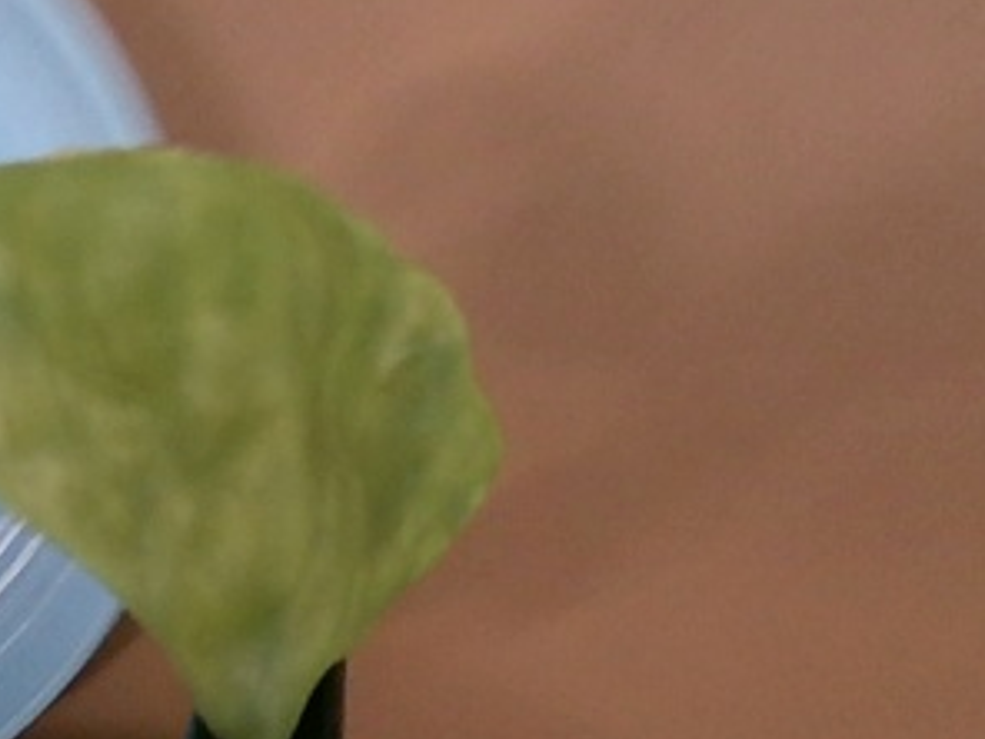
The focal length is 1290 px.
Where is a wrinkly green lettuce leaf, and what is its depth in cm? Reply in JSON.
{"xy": [148, 344], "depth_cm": 13.1}
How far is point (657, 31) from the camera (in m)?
0.244
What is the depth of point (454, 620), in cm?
25.8
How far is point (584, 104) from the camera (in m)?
0.245
